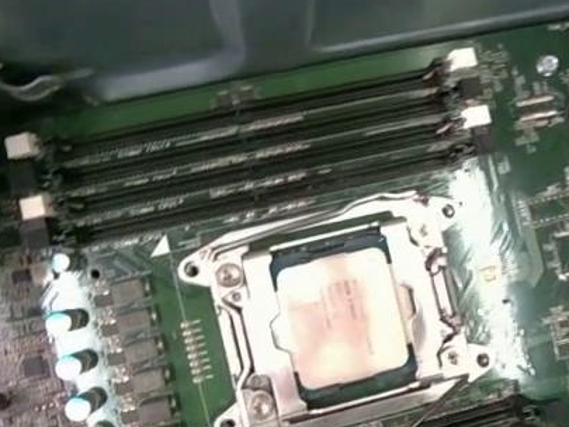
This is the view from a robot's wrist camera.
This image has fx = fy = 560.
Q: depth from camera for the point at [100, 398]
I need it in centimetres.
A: 19.2 centimetres
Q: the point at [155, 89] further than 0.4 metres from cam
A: no
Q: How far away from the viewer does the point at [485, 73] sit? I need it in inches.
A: 8.2 inches
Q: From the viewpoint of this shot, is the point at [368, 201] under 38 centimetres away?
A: yes
